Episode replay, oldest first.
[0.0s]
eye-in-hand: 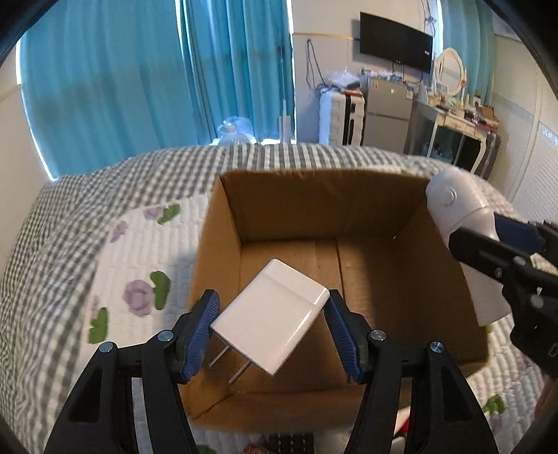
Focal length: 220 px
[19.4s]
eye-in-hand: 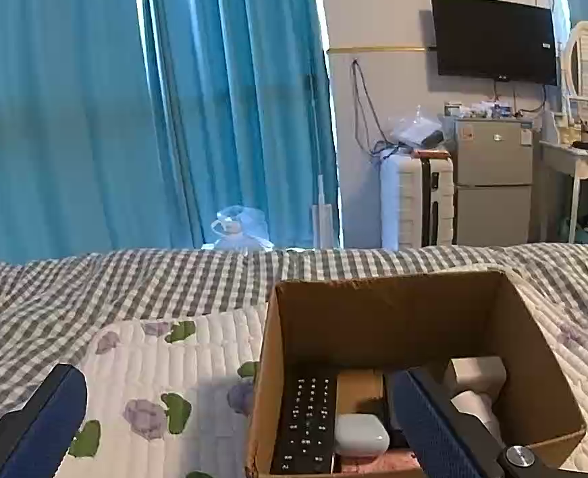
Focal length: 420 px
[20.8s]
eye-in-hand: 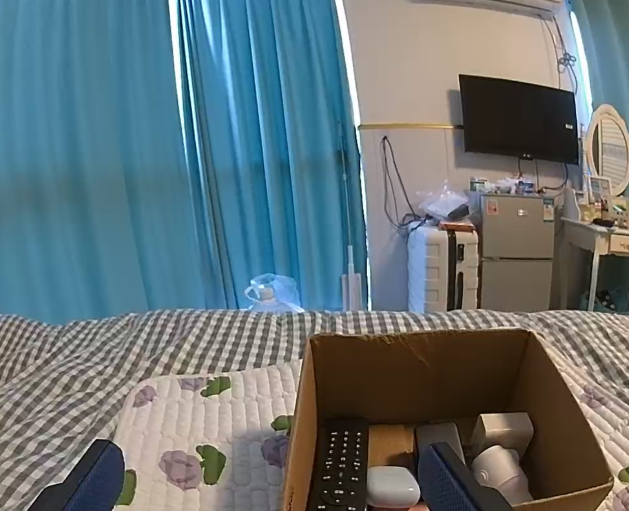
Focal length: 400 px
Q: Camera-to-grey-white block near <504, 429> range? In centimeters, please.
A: Close to 28.5 centimeters.
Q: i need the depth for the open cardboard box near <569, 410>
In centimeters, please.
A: About 24.2 centimeters from the camera.
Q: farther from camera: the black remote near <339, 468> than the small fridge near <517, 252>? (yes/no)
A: no
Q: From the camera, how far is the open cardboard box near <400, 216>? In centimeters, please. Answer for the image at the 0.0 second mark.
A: 21.1 centimeters.
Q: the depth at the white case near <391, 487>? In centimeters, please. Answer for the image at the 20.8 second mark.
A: 26.1 centimeters or so.
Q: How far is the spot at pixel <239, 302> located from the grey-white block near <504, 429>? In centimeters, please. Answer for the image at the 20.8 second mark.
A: It's about 202.4 centimeters.
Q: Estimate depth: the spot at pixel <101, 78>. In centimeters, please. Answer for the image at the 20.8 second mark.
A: That's 125.1 centimeters.
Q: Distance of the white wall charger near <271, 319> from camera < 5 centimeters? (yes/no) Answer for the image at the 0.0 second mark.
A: no
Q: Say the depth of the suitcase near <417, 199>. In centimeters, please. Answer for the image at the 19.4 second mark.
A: Somewhere near 171.8 centimeters.
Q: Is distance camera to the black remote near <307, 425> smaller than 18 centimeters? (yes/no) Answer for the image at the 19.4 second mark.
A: no
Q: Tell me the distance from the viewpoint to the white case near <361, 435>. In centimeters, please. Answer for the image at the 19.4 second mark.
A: Maybe 29.0 centimeters.
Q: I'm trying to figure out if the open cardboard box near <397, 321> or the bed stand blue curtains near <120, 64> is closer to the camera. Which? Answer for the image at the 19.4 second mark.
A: The open cardboard box sits closer.
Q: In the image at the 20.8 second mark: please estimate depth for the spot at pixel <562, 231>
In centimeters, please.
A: Roughly 183.0 centimeters from the viewpoint.
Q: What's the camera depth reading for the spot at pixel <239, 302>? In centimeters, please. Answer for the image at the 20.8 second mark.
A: Roughly 221.7 centimeters from the viewpoint.
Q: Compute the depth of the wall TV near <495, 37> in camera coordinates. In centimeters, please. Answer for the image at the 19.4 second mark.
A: About 176.2 centimeters from the camera.
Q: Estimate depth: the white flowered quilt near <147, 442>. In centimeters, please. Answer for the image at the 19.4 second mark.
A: About 29.7 centimeters.
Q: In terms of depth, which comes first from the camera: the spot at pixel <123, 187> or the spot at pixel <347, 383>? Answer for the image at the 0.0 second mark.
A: The spot at pixel <347, 383> is nearer.
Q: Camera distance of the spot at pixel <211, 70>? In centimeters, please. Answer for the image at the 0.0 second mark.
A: Looks like 138.7 centimeters.
